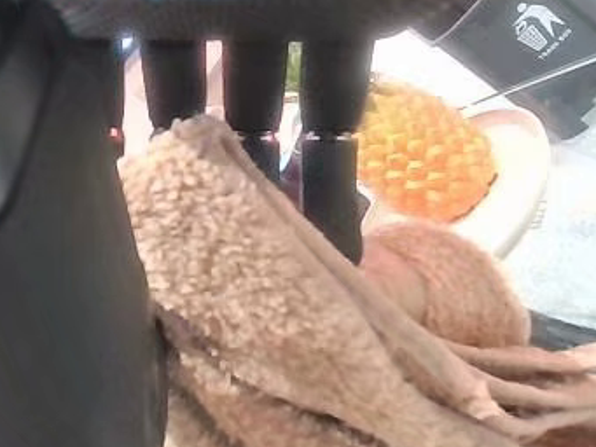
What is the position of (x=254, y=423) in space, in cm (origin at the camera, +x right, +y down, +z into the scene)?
(-0.8, 3.3, 9.1)

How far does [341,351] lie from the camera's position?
0.301 feet

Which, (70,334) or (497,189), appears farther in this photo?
(497,189)

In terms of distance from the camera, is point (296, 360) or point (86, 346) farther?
point (296, 360)

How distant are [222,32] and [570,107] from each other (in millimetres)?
883

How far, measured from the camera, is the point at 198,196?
0.276ft

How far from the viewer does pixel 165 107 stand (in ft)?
0.404

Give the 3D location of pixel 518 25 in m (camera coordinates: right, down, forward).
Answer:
(0.304, -0.281, 0.778)

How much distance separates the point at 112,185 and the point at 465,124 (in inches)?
13.96

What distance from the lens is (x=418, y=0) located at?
0.063m

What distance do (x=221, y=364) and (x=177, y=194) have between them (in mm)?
29

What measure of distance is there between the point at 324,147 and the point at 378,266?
0.034 meters

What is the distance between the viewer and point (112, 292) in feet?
0.213

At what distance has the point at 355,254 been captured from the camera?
0.442ft

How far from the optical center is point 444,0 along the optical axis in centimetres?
6.3

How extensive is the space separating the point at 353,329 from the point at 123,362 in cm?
3.9

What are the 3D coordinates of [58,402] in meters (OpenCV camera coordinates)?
(-0.029, 0.022, 0.063)

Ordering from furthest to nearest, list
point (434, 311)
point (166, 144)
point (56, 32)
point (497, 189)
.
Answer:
point (497, 189), point (434, 311), point (166, 144), point (56, 32)

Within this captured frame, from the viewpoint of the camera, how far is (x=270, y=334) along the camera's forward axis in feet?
0.286

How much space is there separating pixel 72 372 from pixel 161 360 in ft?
0.073

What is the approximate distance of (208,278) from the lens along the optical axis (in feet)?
0.277

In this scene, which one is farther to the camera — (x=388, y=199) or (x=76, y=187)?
(x=388, y=199)

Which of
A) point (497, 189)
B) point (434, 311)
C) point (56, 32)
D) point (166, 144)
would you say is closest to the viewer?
point (56, 32)
